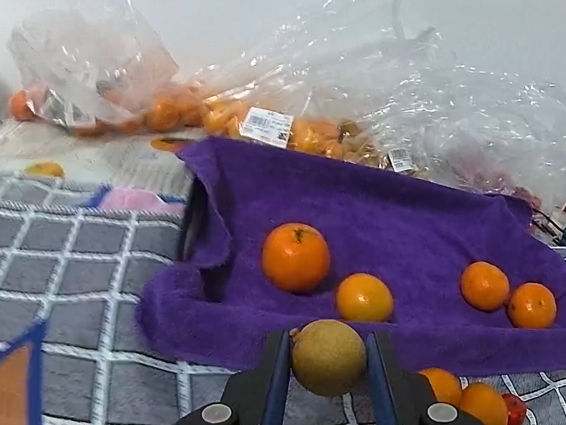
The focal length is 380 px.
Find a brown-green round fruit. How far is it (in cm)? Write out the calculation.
Location: (329, 356)
Endpoints: (327, 319), (331, 397)
Apparent span = √((331 − 327)² + (397 − 319)²) = 78 px
True span ≈ 2.4 cm
Depth = focal length × true span ÷ apparent span = 380 × 2.4 ÷ 78 = 11.7 cm
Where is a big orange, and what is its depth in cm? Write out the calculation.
Location: (296, 257)
Endpoints: (261, 255), (330, 261)
Apparent span = √((330 − 261)² + (261 − 255)²) = 69 px
True span ≈ 4.3 cm
Depth = focal length × true span ÷ apparent span = 380 × 4.3 ÷ 69 = 23.7 cm
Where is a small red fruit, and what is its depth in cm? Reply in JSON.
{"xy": [514, 412], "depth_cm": 19.0}
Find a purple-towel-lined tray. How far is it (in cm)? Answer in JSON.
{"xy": [395, 210], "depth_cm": 38.0}
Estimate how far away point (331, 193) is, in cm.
35.9
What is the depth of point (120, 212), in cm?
25.2
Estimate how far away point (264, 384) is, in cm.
9.0
